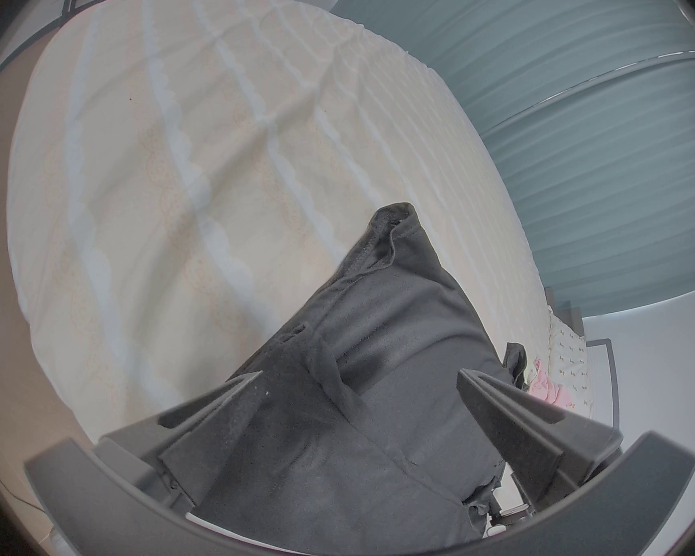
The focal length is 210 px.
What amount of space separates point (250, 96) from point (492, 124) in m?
1.559

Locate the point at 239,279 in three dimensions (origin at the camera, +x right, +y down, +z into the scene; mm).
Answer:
(-67, 1, 123)

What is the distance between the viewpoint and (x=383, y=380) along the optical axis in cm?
16.6

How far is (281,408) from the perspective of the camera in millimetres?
112

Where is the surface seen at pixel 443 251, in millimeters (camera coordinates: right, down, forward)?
(136, -38, 277)

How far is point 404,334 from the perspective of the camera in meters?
0.185

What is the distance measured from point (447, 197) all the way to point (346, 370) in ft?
1.077

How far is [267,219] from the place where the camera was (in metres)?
0.142

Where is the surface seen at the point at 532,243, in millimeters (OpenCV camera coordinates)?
(1374, -249, 1206)

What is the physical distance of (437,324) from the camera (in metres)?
0.217

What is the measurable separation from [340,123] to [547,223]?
1656 mm

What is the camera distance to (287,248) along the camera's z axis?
0.147 meters

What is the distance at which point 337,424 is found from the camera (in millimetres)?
133

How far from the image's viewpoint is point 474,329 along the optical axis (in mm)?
270

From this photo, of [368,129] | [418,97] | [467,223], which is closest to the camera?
[368,129]

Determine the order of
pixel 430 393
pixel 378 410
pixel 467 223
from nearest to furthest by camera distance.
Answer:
pixel 378 410
pixel 430 393
pixel 467 223

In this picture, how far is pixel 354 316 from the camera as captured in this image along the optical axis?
6.22 inches

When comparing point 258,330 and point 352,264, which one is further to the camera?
point 352,264

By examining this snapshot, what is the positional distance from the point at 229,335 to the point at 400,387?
0.488 feet

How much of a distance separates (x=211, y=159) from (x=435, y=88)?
3.000 ft

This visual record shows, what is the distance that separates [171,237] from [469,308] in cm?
32.8

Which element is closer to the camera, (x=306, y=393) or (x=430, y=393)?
(x=306, y=393)

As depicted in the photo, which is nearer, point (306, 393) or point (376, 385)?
point (306, 393)
